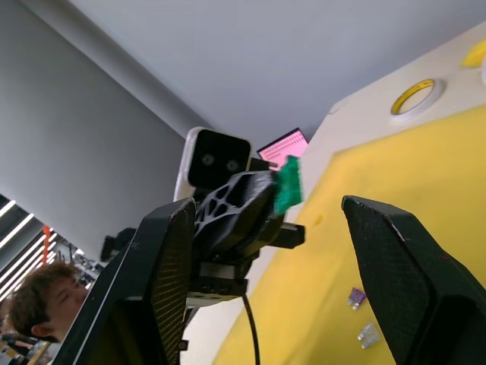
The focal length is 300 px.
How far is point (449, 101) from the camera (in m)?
0.395
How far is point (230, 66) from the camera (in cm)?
89.6
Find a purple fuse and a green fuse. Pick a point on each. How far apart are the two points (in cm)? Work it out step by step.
Purple fuse: pixel (355, 300), depth ≈ 28.5 cm
Green fuse: pixel (289, 195), depth ≈ 10.0 cm
Offset across the image ≈ 14.5 cm
Depth offset = 28.5 − 10.0 = 18.5 cm
Total distance = √(offset across the image² + depth offset²) = √(14.5² + 18.5²) = 23.5 cm
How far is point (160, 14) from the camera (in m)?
0.876
